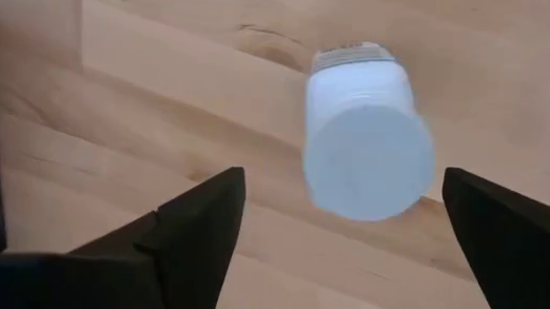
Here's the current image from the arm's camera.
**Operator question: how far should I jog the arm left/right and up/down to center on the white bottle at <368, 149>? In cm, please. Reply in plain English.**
In the wrist camera view, aligning the jaws with the white bottle at <368, 149> takes a move of 0.5 cm right and 1.3 cm up.

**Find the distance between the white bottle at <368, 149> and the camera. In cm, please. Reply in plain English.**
In this image, the depth of the white bottle at <368, 149> is roughly 10.0 cm.

